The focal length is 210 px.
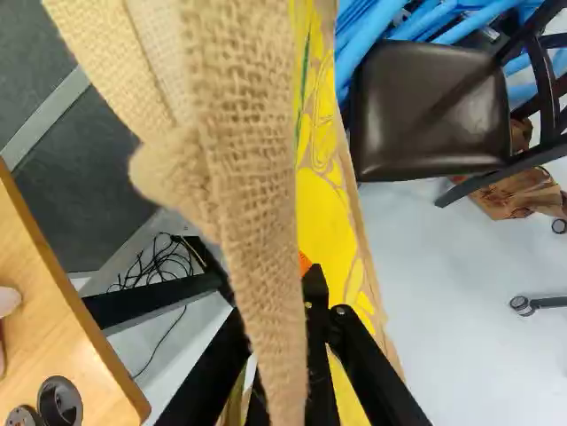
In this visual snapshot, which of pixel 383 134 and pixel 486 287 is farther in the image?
pixel 486 287

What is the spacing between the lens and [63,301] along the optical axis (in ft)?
1.053

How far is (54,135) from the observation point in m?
0.504

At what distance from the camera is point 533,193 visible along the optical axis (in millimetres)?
685

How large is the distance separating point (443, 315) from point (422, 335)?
0.123 m

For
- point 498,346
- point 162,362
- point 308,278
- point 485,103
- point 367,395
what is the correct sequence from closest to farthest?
point 367,395 → point 308,278 → point 485,103 → point 498,346 → point 162,362

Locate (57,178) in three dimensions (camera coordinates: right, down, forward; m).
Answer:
(-0.650, -0.121, 0.583)

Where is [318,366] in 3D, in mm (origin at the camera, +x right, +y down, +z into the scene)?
(13, 66, 96)

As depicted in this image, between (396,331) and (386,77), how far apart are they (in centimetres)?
93.8

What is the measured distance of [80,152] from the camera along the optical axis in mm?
575

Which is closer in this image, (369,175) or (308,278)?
(308,278)

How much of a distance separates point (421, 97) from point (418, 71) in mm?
80

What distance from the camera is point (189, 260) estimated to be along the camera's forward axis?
1.056 metres

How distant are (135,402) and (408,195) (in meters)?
1.082

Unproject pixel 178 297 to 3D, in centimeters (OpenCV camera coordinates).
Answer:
(-32.7, 22.1, 62.4)

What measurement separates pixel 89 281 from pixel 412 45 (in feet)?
5.052

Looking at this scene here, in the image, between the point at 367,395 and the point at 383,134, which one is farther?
the point at 383,134

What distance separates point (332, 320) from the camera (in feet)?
0.410

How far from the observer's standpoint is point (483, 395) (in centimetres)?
81.9

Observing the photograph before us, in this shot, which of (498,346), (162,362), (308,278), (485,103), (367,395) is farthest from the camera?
(162,362)

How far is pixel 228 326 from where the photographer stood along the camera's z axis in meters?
0.117

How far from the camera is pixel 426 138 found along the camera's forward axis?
567mm
